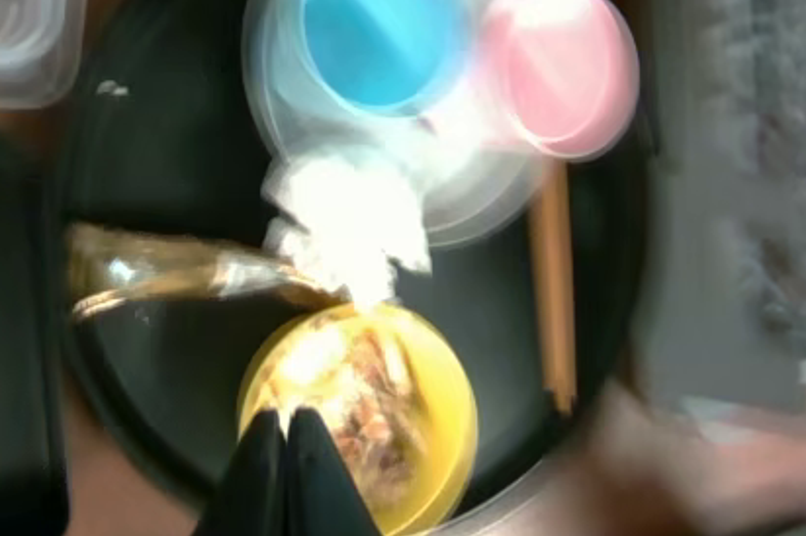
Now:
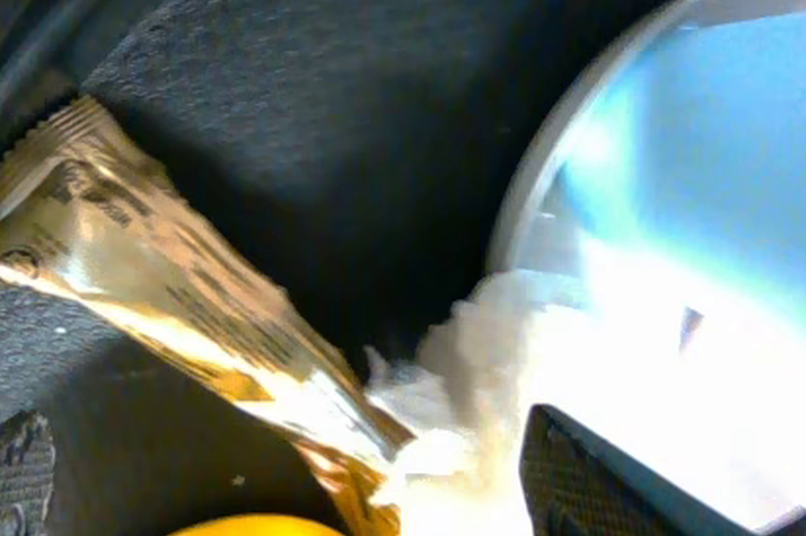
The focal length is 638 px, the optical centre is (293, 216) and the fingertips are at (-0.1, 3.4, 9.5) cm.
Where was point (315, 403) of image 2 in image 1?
[234, 262]
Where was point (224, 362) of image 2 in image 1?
[194, 280]
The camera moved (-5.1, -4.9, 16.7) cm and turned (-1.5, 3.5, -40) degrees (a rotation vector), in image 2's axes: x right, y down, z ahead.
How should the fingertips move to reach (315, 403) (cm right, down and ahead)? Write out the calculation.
In image 1: (234, 262)
Lens distortion: small
Without the rotation = (234, 262) rotated by (1.5, -3.5, 40) degrees = (187, 185)
Shift in y = 185 - 403 = -218 px
Pixels from centre = 185 - 216 = -31 px
Depth = (focal length · move down - pixels from centre · move ahead) / shift = (638 · (-4.9) - (-31) · 16.7) / (-218) = (-3126.2 - (-517.7)) / (-218) = -2608.5 / (-218) = 12.0 cm
Right of the camera = (x - centre x) · depth / focal length = (315 - 293) · 12.0 / 638 = 0.4 cm
Down from the camera = (y - centre y) · depth / focal length = (403 - 216) · 12.0 / 638 = 3.5 cm
Offset = (right, down, depth) - fingertips = (0.4, 3.5, 12.0) - (-0.1, 3.4, 9.5) = (0.5, 0.1, 2.5) cm
Between the fingers? no
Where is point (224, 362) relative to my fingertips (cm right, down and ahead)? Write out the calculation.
In image 1: (194, 280)
Lens distortion: small
Without the rotation = (194, 280) rotated by (1.5, -3.5, 40) degrees = (144, 173)
Shift in y = 173 - 362 = -189 px
Pixels from centre = 173 - 216 = -43 px
Depth = (focal length · move down - pixels from centre · move ahead) / shift = (638 · (-4.9) - (-43) · 16.7) / (-189) = (-3126.2 - (-718.1)) / (-189) = -2408.1 / (-189) = 12.7 cm
Right of the camera = (x - centre x) · depth / focal length = (224 - 293) · 12.7 / 638 = -1.4 cm
Down from the camera = (y - centre y) · depth / focal length = (362 - 216) · 12.7 / 638 = 2.9 cm
Offset = (right, down, depth) - fingertips = (-1.4, 2.9, 12.7) - (-0.1, 3.4, 9.5) = (-1.3, -0.5, 3.2) cm
Between the fingers? no
